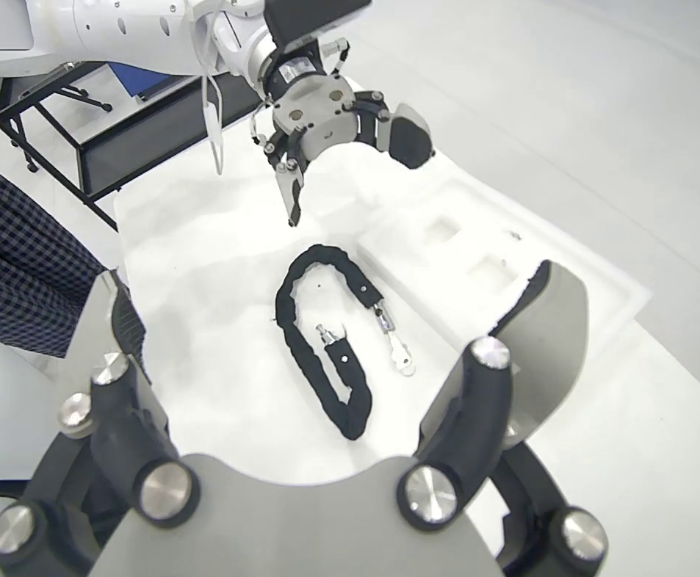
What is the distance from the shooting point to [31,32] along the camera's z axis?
29.6 cm

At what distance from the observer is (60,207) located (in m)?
1.616

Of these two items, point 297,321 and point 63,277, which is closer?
point 297,321

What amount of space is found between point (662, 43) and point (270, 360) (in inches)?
89.90

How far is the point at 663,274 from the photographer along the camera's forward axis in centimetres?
110.1

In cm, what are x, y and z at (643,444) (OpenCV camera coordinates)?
(31.6, 16.8, 40.1)

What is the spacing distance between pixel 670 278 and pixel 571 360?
135.9 cm

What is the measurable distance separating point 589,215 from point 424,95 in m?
0.913

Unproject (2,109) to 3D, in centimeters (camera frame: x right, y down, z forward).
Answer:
(-90.0, -45.8, 74.6)

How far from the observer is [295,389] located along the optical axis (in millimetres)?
477

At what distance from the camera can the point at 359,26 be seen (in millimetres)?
2001

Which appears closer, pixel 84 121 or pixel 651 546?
pixel 651 546

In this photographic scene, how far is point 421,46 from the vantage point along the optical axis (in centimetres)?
180.7

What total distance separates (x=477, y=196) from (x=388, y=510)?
0.527 m

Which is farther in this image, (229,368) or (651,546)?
(229,368)

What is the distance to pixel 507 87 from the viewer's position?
61.55 inches

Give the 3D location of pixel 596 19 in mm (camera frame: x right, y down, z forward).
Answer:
(1284, -1379, 1689)

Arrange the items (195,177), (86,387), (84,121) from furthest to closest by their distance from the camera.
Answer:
1. (84,121)
2. (195,177)
3. (86,387)

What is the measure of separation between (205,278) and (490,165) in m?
1.231

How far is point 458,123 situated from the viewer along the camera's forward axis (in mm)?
1511

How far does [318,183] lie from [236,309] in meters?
0.269

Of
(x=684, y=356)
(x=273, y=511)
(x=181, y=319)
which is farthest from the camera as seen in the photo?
(x=684, y=356)

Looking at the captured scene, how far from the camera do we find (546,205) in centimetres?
127.0
